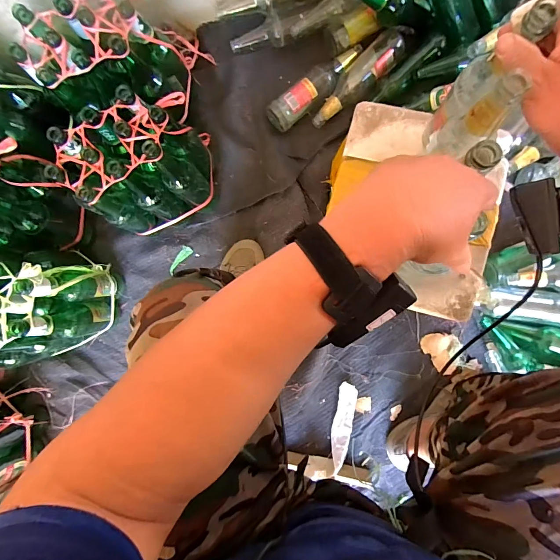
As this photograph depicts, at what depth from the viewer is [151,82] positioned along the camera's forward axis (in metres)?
0.651

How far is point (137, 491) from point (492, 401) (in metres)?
0.413

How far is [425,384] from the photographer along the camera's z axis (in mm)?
760

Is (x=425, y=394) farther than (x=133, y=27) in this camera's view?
Yes

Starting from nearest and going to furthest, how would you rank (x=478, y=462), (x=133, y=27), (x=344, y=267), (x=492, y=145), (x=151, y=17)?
1. (x=344, y=267)
2. (x=492, y=145)
3. (x=478, y=462)
4. (x=133, y=27)
5. (x=151, y=17)

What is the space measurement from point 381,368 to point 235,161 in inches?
23.83

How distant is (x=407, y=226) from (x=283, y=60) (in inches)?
31.68

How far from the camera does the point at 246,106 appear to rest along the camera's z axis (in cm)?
80.8

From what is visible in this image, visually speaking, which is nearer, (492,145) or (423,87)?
(492,145)

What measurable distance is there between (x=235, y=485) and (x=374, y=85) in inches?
32.22

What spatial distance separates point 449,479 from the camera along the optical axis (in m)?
0.384

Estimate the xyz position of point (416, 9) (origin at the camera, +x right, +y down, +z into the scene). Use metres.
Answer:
(0.294, -0.582, 0.718)

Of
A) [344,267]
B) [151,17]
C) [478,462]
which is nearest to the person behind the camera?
[344,267]

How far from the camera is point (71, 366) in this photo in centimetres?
80.3

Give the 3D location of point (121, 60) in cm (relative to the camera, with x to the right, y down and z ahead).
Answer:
(-28.7, -39.9, 60.7)

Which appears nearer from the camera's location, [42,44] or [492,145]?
[492,145]

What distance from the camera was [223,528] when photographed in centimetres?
29.9

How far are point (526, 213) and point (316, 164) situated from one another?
1.801ft

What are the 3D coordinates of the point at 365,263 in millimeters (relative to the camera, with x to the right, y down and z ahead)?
(51, -10, 202)

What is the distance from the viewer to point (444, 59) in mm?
753

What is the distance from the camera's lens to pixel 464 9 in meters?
0.713

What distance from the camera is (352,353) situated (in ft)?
2.547

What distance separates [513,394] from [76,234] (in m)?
0.864
